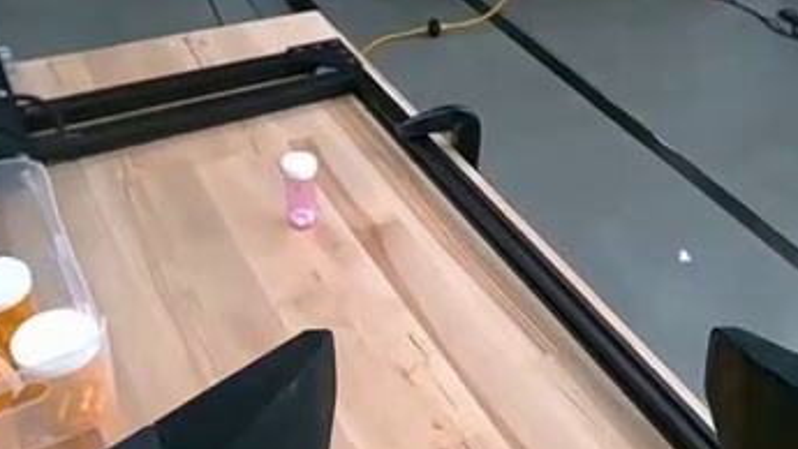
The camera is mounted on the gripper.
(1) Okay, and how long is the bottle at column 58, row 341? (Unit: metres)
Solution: ~0.077 m.
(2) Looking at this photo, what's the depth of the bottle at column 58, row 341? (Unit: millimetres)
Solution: ~429 mm.
